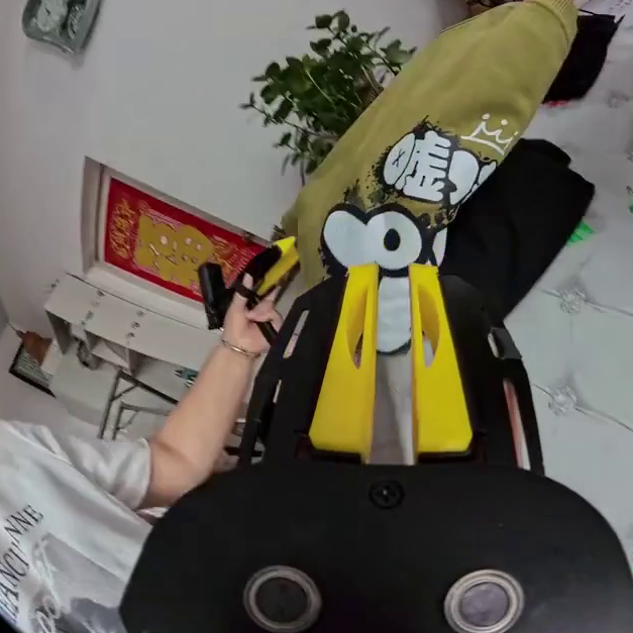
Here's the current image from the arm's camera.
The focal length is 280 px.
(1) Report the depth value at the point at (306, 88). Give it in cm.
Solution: About 46.9 centimetres.
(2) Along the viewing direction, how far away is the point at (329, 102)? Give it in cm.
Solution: About 48.8 centimetres.
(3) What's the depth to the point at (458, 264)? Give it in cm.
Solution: About 27.5 centimetres.
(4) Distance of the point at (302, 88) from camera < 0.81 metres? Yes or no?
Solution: Yes.
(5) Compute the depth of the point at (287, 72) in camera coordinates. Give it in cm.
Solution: About 45.5 centimetres.
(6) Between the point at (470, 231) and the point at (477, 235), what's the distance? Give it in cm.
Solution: About 0.8 centimetres.
